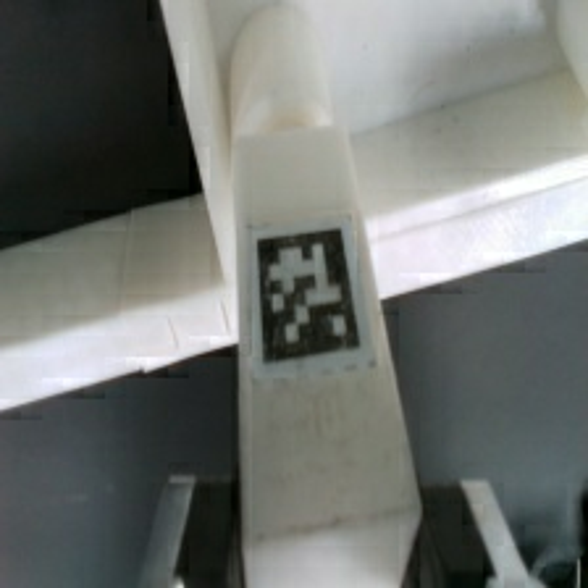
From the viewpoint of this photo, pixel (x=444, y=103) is 155 mm away.
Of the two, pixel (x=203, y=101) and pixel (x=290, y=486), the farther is pixel (x=203, y=101).
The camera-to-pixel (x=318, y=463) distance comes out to 67 mm.
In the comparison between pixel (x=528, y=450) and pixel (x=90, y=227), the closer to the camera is pixel (x=90, y=227).
